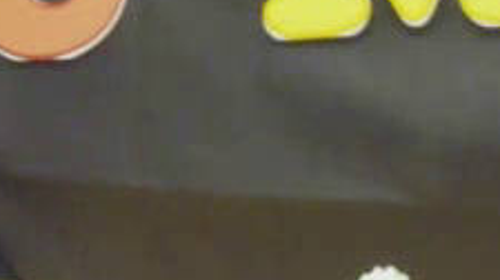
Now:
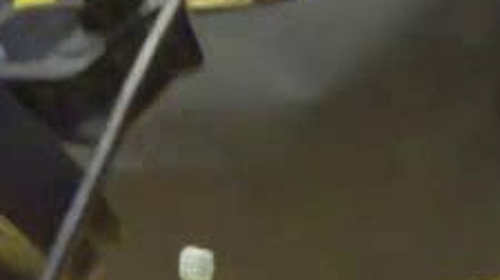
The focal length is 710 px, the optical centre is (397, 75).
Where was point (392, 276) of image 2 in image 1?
out of view
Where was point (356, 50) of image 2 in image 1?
out of view
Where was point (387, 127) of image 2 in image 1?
out of view
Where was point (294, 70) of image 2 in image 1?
out of view
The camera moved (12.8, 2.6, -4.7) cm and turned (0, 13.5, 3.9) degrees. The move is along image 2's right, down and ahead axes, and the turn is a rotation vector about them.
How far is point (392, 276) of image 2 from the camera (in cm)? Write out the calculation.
Match in image 1: out of view, so can't triangulate
Depth by eye ≈ 67.5 cm
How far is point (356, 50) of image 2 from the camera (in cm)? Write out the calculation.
Match in image 1: out of view, so can't triangulate
Depth by eye ≈ 65.9 cm
